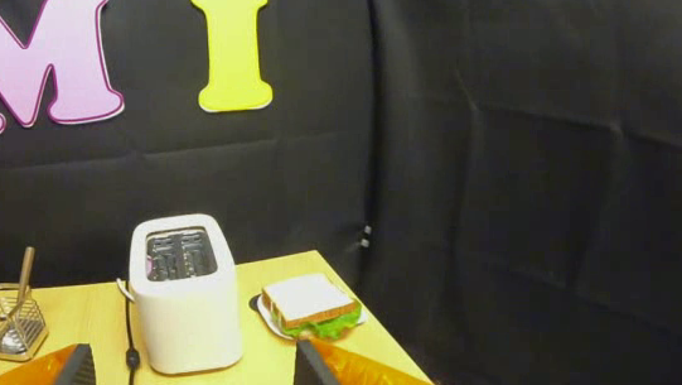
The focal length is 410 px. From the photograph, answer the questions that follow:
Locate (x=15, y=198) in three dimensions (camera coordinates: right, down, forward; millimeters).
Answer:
(-667, 25, 646)

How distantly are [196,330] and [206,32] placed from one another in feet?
2.332

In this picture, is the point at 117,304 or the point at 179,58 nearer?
the point at 117,304

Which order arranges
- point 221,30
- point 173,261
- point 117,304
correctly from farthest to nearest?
1. point 221,30
2. point 117,304
3. point 173,261

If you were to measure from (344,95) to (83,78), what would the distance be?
66.0cm

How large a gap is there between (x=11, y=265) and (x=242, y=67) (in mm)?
758

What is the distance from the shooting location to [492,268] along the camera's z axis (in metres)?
0.981

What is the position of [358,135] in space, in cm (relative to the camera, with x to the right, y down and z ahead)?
(5.3, -17.5, 112.7)

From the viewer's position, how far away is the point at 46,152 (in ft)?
2.172

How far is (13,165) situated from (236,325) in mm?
612

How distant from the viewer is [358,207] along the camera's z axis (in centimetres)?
119.2

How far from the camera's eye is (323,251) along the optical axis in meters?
1.149

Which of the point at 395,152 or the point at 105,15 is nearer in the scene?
the point at 105,15

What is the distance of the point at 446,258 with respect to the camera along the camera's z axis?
3.566 feet

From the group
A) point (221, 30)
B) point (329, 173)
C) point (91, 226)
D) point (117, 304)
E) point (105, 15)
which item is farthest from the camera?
point (329, 173)

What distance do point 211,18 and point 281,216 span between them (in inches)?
22.75

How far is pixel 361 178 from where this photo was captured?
1.168 meters

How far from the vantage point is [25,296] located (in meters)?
0.448

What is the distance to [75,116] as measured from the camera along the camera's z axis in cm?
68.0

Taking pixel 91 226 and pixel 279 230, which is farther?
pixel 279 230

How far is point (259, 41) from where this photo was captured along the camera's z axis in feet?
2.906

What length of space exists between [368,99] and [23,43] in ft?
2.919

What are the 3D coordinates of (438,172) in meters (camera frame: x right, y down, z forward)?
(0.265, -0.056, 1.067)
